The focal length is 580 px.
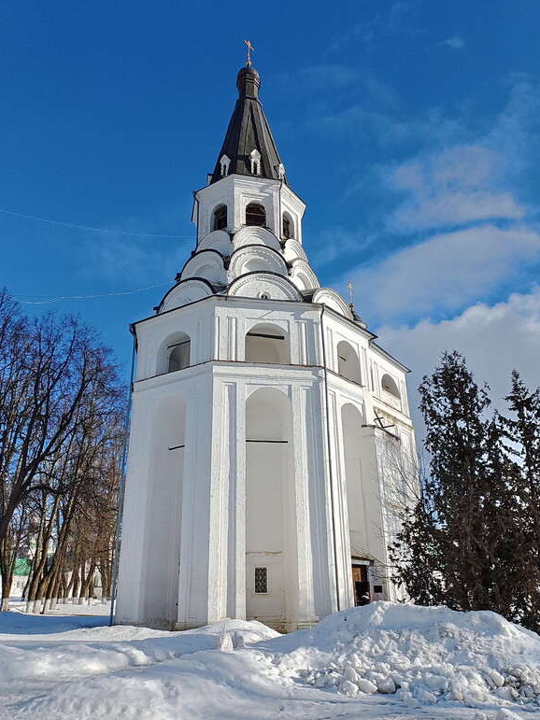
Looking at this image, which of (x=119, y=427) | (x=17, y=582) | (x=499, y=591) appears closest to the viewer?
(x=499, y=591)

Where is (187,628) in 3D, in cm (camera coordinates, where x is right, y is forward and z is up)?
(-218, 1534, -707)

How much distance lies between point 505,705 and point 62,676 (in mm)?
5690

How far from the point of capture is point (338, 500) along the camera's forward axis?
17.1 m

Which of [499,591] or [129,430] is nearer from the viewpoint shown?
[499,591]

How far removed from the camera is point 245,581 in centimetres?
1632

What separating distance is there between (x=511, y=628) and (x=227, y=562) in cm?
918

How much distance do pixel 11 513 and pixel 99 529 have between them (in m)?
4.84

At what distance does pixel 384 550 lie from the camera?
1828 centimetres

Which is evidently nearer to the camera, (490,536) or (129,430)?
(490,536)

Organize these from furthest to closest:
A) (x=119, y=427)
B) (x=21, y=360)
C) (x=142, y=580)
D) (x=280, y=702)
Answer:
(x=119, y=427) > (x=21, y=360) > (x=142, y=580) > (x=280, y=702)

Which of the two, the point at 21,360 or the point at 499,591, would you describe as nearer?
the point at 499,591

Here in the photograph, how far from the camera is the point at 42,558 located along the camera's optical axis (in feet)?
77.6

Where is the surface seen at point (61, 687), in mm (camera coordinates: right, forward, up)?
(-2163, 6027, -3395)

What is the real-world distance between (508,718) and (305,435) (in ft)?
40.9

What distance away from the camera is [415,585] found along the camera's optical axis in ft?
37.9

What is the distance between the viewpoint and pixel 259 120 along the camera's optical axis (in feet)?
87.1

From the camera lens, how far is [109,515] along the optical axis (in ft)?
82.0

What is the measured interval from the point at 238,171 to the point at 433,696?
2127cm

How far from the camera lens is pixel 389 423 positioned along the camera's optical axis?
2152 centimetres

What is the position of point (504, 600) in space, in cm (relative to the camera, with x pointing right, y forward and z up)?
(411, 1020, -423)

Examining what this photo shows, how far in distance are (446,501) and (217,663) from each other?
5.87 metres

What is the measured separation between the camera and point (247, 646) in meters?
9.46
